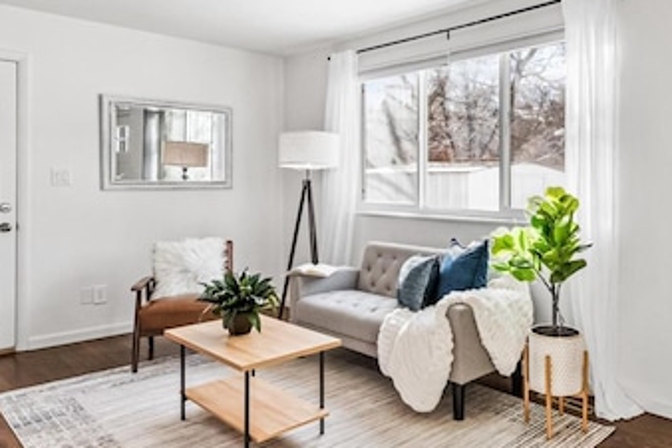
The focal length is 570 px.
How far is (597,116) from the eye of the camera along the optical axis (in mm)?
3022

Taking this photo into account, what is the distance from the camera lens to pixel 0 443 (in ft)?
10.5

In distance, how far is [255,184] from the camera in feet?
19.1

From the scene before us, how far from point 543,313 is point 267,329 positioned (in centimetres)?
169

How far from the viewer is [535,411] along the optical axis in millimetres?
3084

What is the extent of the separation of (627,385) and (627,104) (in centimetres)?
159

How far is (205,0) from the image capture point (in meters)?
4.12

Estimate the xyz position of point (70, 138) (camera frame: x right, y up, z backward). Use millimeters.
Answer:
(-2009, 691, -4901)

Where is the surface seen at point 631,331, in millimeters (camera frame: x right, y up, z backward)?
(1674, -612, -3038)

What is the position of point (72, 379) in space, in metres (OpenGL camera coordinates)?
(-1.60, -0.96, -4.07)

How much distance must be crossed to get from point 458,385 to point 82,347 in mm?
3128

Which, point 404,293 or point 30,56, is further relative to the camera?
point 30,56

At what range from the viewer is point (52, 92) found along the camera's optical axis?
15.7 ft

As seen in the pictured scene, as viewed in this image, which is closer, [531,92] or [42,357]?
[531,92]

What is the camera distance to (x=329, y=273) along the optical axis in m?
4.25

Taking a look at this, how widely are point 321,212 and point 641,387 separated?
10.4 feet

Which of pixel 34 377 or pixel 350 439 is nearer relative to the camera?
pixel 350 439

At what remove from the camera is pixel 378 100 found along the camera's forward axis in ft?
15.9

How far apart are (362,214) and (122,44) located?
7.93 ft

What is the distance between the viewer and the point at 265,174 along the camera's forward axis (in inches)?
232

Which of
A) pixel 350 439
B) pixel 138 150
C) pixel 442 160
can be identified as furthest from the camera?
pixel 138 150

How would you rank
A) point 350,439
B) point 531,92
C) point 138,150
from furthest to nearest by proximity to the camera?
point 138,150, point 531,92, point 350,439

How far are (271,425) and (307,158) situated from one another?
96.3 inches
